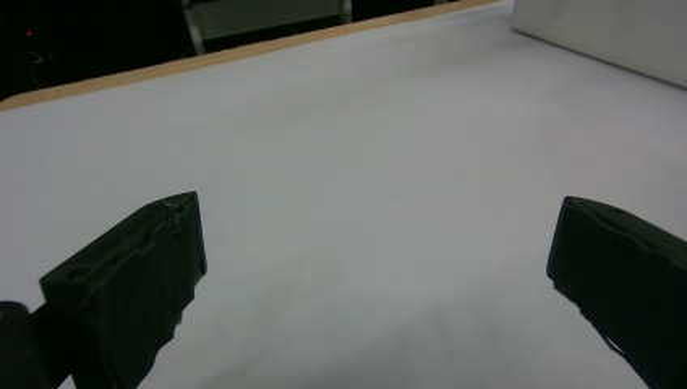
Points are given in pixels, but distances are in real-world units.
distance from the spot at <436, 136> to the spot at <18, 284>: 27.9 centimetres
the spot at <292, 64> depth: 39.4 centimetres
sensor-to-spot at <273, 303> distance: 17.3 centimetres
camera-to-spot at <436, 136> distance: 27.8 centimetres
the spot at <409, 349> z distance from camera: 15.5 centimetres
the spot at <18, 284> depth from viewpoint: 18.6 centimetres
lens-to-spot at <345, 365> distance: 15.1 centimetres
